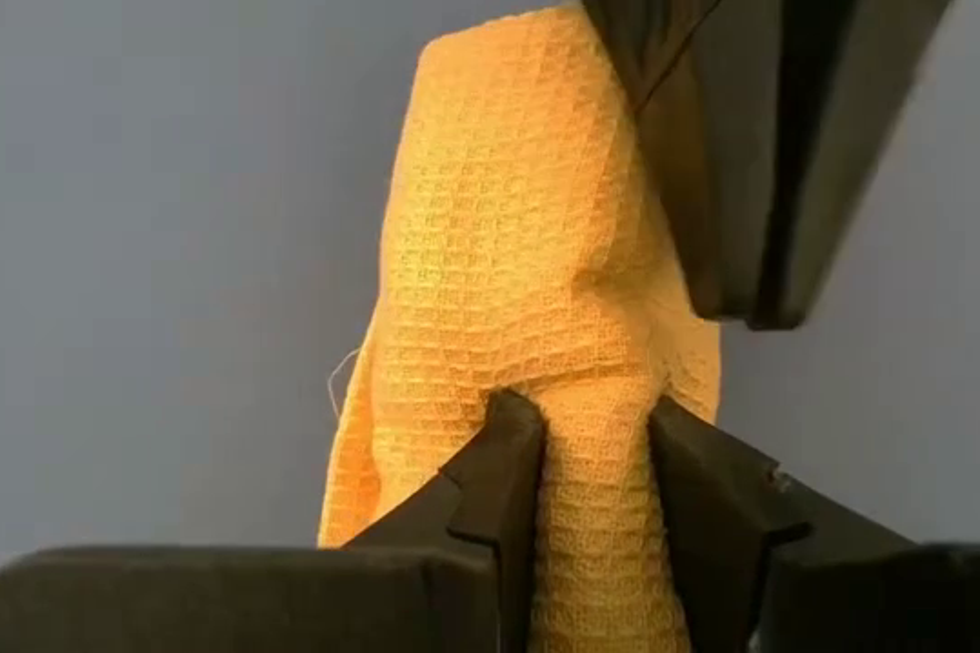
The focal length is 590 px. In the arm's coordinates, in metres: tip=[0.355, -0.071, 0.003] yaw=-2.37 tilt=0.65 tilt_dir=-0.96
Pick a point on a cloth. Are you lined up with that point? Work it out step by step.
Cloth: at (535, 306)
Where the gripper would land if it went straight down: (588, 436)
Gap right in the picture ≈ -0.012 m
Gap up in the picture ≈ 0.018 m
Picture right, in the arm's axes = (cos(yaw), sin(yaw)) = (cos(-2.37), sin(-2.37)) = (-0.717, -0.697)
Picture up, in the arm's axes = (-sin(yaw), cos(yaw)) = (0.697, -0.717)
Move = gap right × picture right + gap up × picture up = -0.012 × (-0.717, -0.697) + 0.018 × (0.697, -0.717) = (0.021, -0.005) m
Goal = tip + move = (0.355, -0.071) + (0.021, -0.005) = (0.376, -0.076) m
Length of the move = √(0.021² + (-0.005)²) = 0.022 m
Lined up (within 0.02 m)? 0.022 ≥ 0.02, so no
